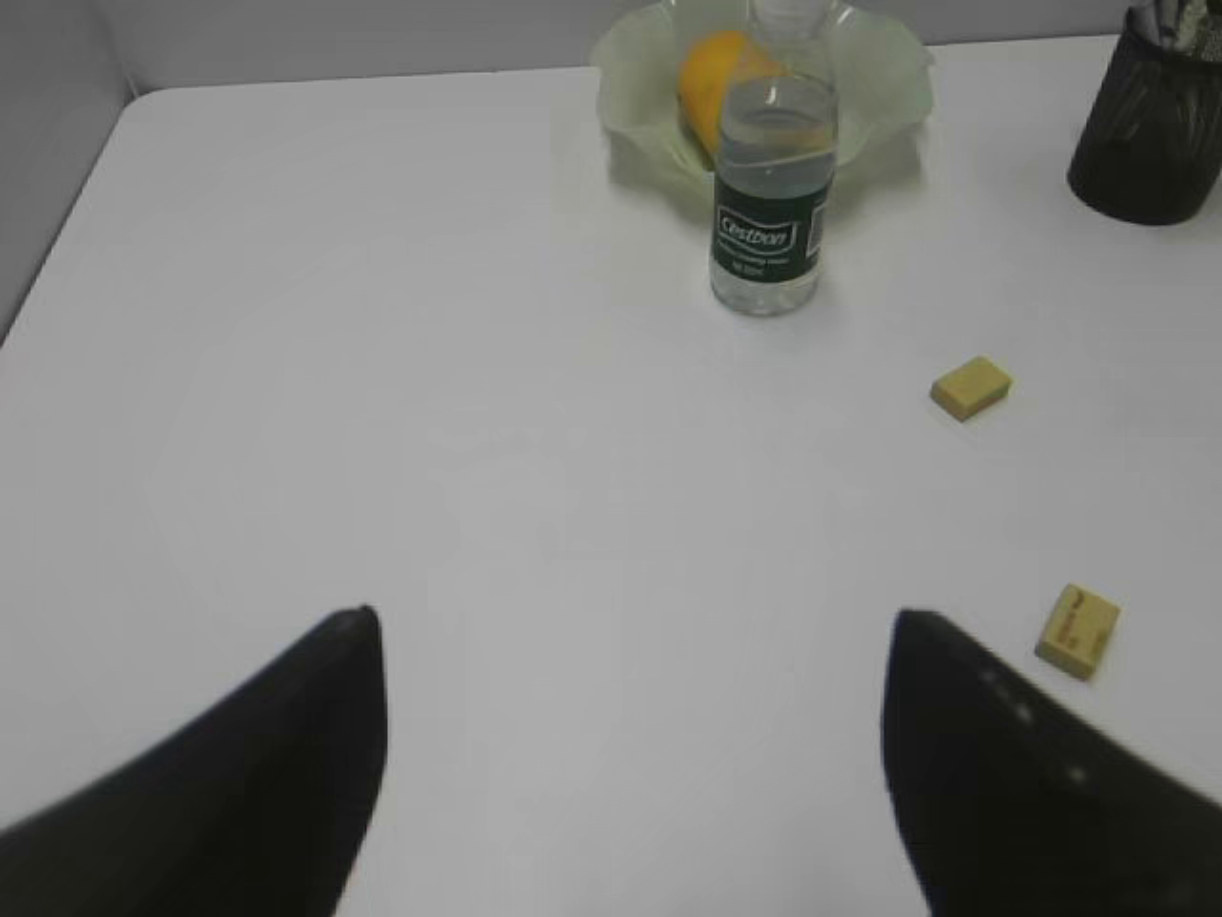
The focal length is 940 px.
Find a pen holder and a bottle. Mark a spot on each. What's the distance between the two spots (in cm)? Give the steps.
Pen holder: at (1148, 161), depth ≈ 53.0 cm
Bottle: at (778, 109), depth ≈ 42.7 cm
Difference across the image ≈ 22.5 cm
Depth difference = 53.0 - 42.7 = 10.3 cm
Distance = √(difference across the image² + depth difference²) = √(22.5² + 10.3²) = 24.7 cm
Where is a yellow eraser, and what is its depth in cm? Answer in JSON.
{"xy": [1075, 635], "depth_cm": 36.4}
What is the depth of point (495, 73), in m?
0.684
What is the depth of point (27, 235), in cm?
54.2
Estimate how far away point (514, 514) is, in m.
0.423
